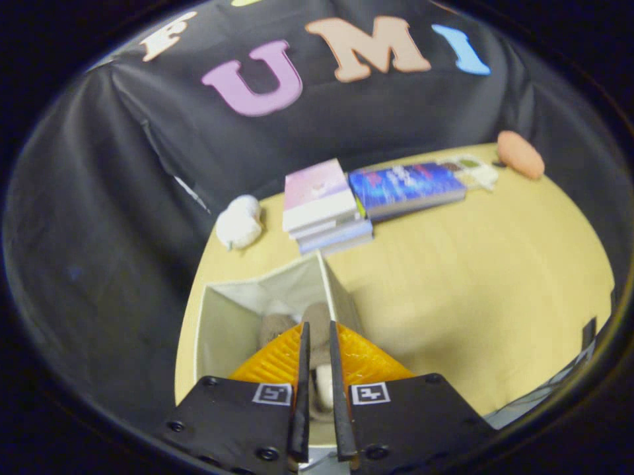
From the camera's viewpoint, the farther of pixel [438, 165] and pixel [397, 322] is pixel [438, 165].
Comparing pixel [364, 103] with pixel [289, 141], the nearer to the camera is pixel [364, 103].
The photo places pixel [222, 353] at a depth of 25.1 cm.
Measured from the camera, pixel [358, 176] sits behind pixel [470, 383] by 34.3 cm.
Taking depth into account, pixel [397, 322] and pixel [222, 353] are 28.0 cm apart.
